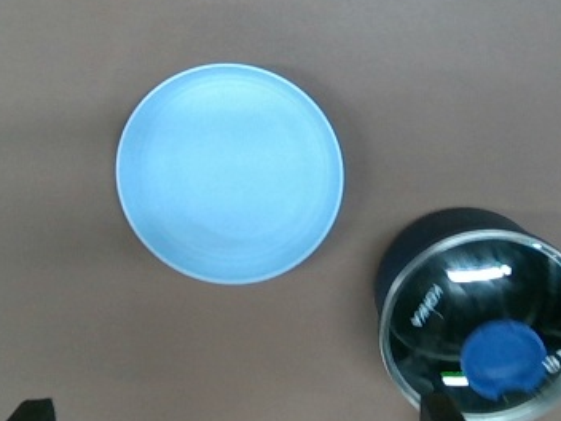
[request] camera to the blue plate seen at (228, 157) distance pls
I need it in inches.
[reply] 21.9 in
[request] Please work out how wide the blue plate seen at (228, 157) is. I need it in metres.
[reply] 0.200 m
